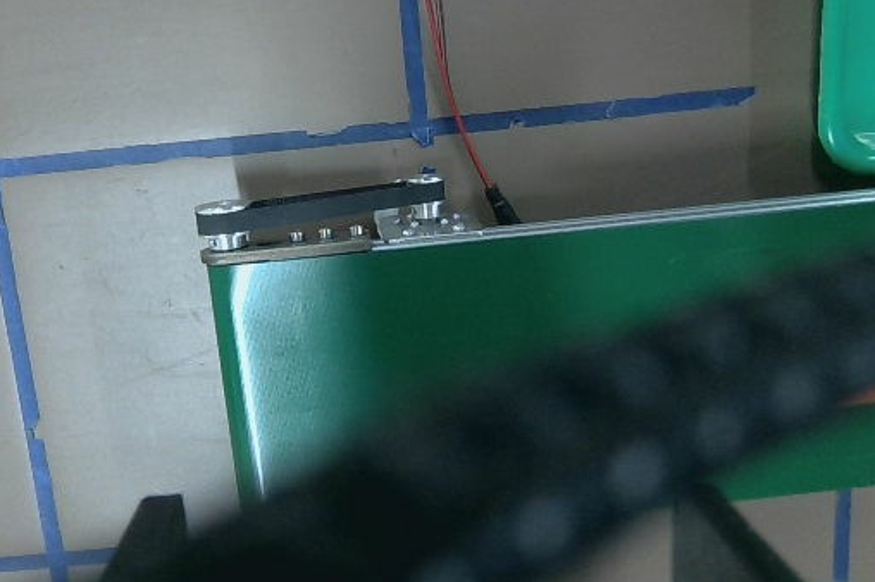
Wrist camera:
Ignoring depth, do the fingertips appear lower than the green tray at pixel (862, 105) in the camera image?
Yes.

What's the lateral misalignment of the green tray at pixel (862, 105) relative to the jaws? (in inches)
Roughly 10.2 in to the right for the green tray at pixel (862, 105).

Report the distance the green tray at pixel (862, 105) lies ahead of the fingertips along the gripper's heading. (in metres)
0.289 m.

